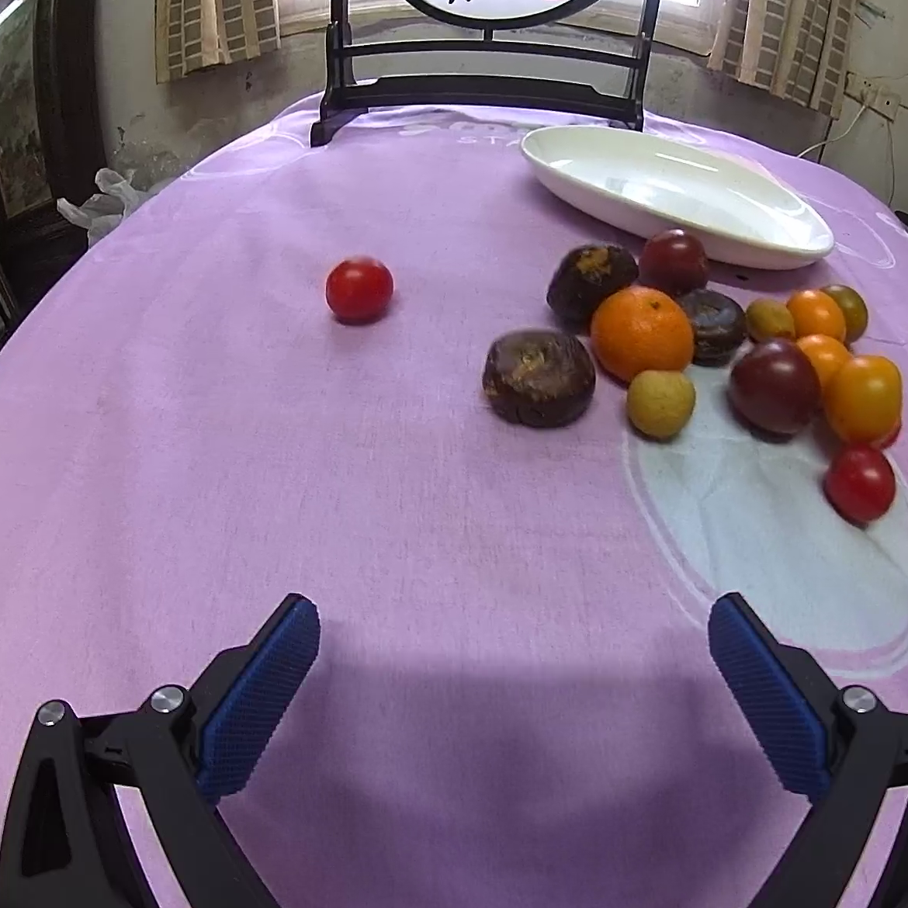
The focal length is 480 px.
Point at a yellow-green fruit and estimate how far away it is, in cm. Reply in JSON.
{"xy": [659, 399], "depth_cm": 16.5}
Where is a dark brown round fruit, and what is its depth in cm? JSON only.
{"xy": [538, 377], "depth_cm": 16.6}
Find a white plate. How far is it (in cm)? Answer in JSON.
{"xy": [637, 181], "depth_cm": 34.0}
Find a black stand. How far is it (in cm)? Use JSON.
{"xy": [348, 97], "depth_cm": 41.0}
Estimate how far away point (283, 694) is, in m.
0.09
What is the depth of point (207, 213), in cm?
26.6
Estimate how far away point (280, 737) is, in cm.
10.4
